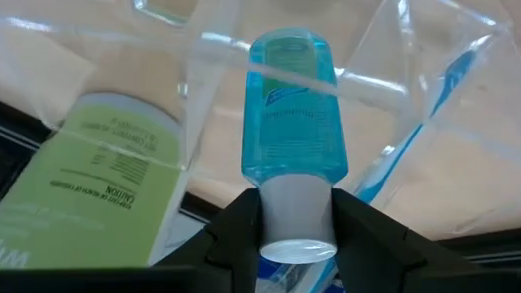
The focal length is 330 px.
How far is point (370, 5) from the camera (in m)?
0.15
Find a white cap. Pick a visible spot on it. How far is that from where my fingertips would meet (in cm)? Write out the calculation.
Where the fingertips would meet: at (293, 200), depth ≈ 11.0 cm
White cap: at (297, 241), depth ≈ 9.1 cm
Ahead = object depth − fingertip depth = 9.1 − 11.0 = -1.9 cm
Right of the fingertips ≈ -0.1 cm
Down from the fingertips ≈ 0.8 cm
Distance = √(ahead² + right² + down²) = √((-1.9)² + (-0.1)² + 0.8²) = 2.1 cm
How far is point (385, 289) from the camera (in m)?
0.07
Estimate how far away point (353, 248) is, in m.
0.08
